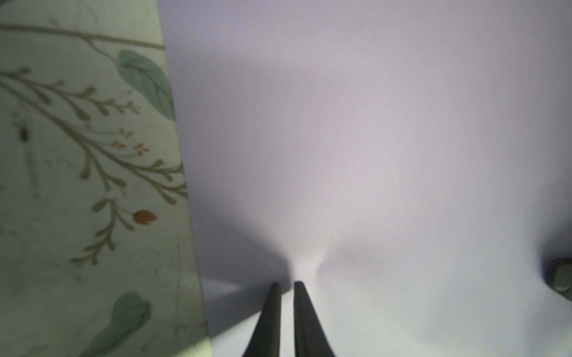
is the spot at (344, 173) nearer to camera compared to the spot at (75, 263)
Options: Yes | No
No
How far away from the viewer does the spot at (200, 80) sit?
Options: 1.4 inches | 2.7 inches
2.7 inches
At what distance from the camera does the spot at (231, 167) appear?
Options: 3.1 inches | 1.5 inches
3.1 inches
